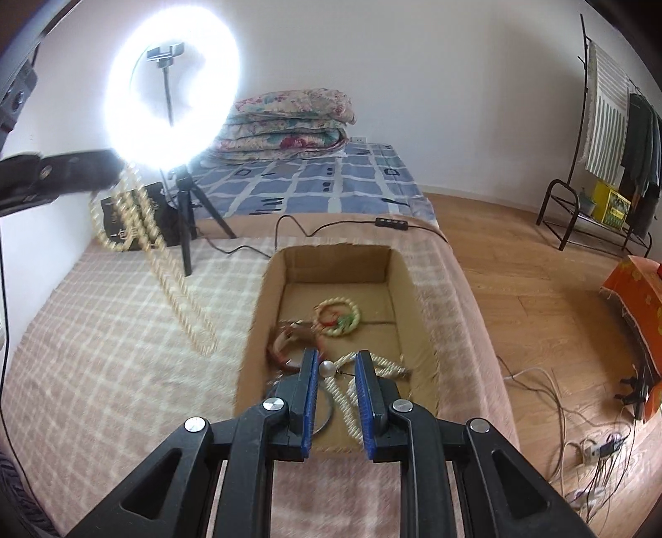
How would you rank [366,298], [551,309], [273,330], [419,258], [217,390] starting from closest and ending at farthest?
[217,390]
[273,330]
[366,298]
[419,258]
[551,309]

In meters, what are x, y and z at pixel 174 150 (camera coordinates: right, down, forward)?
(-0.255, -0.200, 0.333)

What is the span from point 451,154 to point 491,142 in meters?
0.316

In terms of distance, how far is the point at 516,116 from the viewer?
1132mm

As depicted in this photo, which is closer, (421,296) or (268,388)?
(268,388)

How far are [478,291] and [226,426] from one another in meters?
0.975

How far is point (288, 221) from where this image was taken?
552 millimetres

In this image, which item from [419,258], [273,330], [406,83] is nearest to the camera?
[273,330]

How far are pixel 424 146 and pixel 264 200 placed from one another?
1199 millimetres

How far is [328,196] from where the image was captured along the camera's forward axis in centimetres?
70.8

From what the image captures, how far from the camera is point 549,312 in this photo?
29.14 inches

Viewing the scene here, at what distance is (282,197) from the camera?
2.352ft

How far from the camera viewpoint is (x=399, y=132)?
1.381 metres

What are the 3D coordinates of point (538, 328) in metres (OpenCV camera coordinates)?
(0.749, 0.198, 0.685)

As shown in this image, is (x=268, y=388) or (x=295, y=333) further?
(x=295, y=333)

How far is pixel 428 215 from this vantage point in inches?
24.06

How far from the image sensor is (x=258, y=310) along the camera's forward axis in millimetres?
269

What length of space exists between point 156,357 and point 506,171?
78.73 inches

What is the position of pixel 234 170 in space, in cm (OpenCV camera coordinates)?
(-40.6, -42.1, 98.2)

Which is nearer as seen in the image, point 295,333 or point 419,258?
point 295,333

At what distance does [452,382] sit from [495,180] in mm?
1742

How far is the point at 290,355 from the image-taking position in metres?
0.284

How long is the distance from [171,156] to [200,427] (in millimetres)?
437
